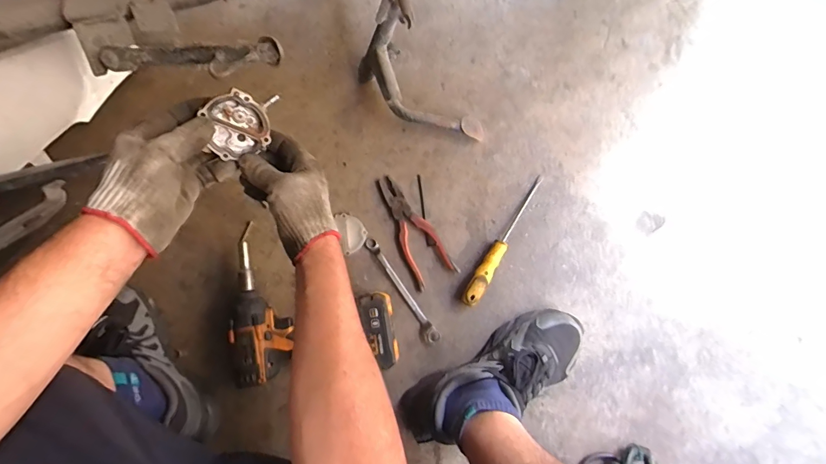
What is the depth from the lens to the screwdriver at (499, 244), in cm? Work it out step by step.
Opposite edges: (537, 176), (467, 305)
Physical span parallel to the image plane ≈ 23.4 cm
Span in pixels = √((537 - 467)² + (305 - 176)²) = 147 px
Focal length ≈ 400 px
Distance = focal length · physical span / span in pixels = 400 · 23.4 / 147 = 63.7 cm
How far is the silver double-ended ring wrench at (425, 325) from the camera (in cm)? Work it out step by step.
Opposite edges: (365, 239), (435, 342)
Physical span parallel to the image plane ≈ 19.7 cm
Span in pixels = √((435 - 365)² + (342 - 239)²) = 125 px
Distance = focal length · physical span / span in pixels = 400 · 19.7 / 125 = 63.0 cm
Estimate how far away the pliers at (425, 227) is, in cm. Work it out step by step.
Opposite edges: (378, 178), (459, 271)
Physical span parallel to the image plane ≈ 19.7 cm
Span in pixels = √((459 - 378)² + (271 - 178)²) = 123 px
Distance = focal length · physical span / span in pixels = 400 · 19.7 / 123 = 64.1 cm
